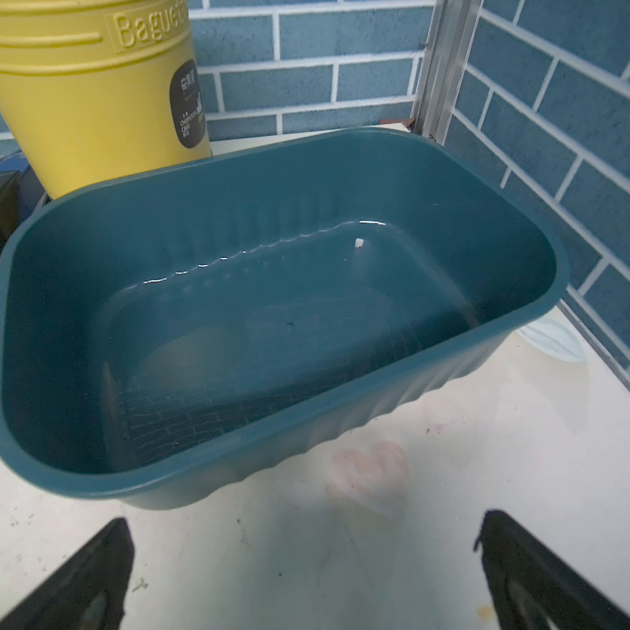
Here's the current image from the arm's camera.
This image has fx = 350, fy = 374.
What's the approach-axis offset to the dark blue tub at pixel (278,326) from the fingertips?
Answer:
Around 5.3in
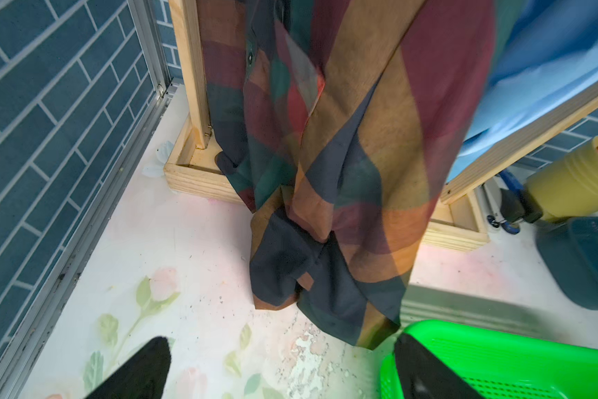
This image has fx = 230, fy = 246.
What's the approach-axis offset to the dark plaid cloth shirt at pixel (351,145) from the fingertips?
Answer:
Around 3.9in
